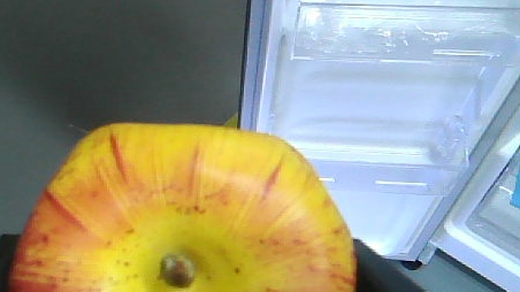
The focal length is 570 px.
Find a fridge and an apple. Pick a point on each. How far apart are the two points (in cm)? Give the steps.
Fridge: at (398, 45), depth ≈ 64.2 cm
Apple: at (183, 274), depth ≈ 10.1 cm
Gap across the image ≈ 27.4 cm
Depth gap = 64.2 - 10.1 = 54.1 cm
Distance = √(gap across the image² + depth gap²) = √(27.4² + 54.1²) = 60.6 cm
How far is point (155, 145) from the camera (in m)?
0.11
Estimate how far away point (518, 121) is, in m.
0.87
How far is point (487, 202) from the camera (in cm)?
109.5
